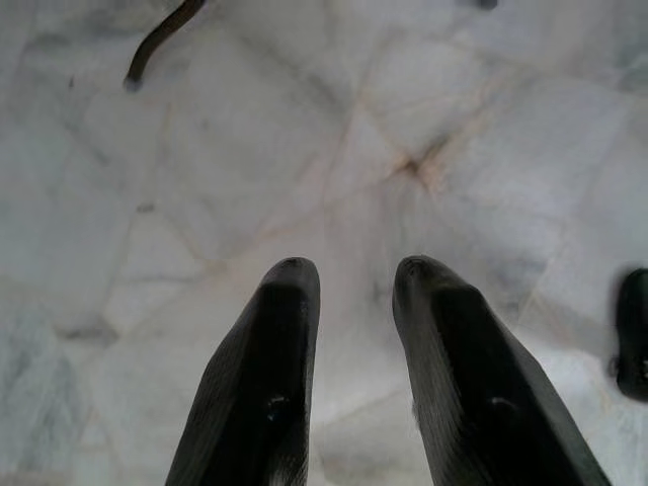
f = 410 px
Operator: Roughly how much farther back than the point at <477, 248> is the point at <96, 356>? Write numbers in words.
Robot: eleven centimetres
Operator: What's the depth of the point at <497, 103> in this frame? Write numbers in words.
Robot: sixty-seven centimetres
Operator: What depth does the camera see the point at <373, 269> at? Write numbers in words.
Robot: sixty-eight centimetres
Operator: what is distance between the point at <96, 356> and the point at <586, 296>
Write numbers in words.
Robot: eighty-six centimetres
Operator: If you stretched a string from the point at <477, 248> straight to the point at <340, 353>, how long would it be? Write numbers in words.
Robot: twenty-eight centimetres
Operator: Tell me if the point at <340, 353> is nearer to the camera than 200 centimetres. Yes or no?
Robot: yes
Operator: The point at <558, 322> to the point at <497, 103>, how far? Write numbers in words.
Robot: thirty-seven centimetres
